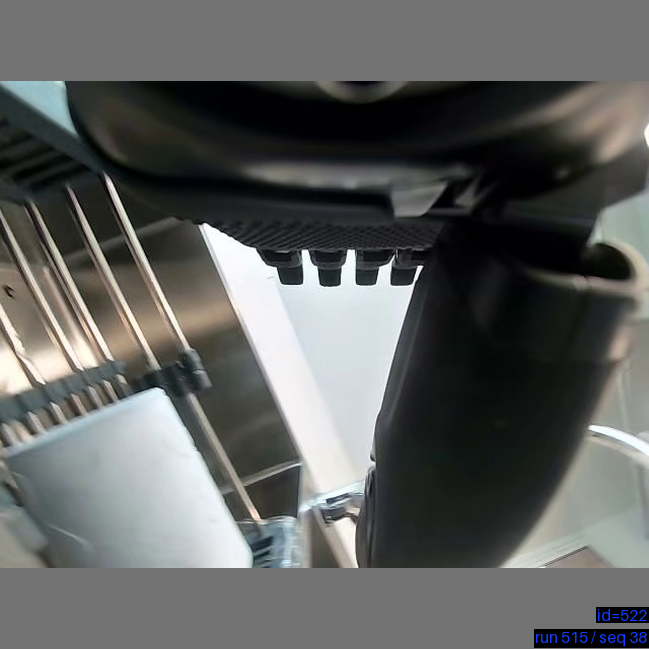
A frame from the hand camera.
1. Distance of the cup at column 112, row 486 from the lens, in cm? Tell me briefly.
Close to 14.1 centimeters.
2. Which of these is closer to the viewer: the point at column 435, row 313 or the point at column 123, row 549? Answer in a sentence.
The point at column 435, row 313 is nearer.
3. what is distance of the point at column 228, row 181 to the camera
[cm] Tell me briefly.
4.6 centimeters, roughly.
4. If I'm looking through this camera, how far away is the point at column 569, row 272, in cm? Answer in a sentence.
The depth is 4.3 centimeters.
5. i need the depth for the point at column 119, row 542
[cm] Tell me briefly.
Depth: 13.7 centimeters.
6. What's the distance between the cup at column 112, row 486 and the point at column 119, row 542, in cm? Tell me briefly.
Estimated: 2.5 centimeters.
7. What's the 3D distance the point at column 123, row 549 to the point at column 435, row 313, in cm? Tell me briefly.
Roughly 17.8 centimeters in a straight line.
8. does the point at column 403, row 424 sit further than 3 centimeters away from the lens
yes
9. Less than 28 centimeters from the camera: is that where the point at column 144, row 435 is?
yes
